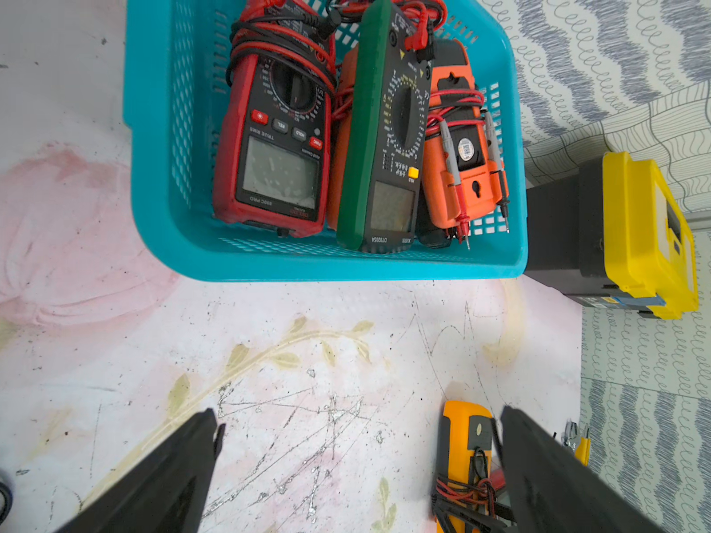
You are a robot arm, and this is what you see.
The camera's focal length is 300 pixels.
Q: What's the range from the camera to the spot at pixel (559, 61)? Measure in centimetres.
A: Roughly 39.2cm
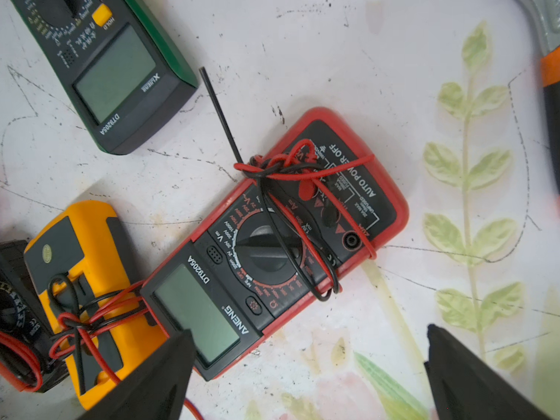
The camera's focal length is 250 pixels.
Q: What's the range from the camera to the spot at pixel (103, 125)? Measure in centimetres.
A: Roughly 19.2cm
